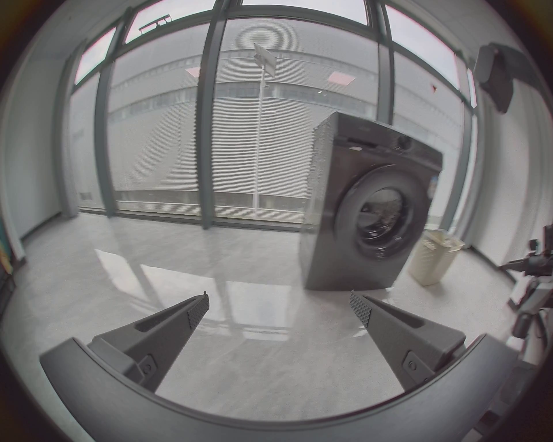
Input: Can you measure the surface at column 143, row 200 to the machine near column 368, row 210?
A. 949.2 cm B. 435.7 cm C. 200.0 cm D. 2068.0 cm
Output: C.
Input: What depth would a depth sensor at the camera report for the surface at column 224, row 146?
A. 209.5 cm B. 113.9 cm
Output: B.
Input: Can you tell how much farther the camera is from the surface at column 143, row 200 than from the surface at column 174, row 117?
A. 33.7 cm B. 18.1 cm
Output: A.
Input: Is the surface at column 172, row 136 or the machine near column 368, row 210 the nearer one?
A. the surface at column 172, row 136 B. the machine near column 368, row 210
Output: B.
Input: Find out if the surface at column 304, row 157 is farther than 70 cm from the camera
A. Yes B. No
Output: A.
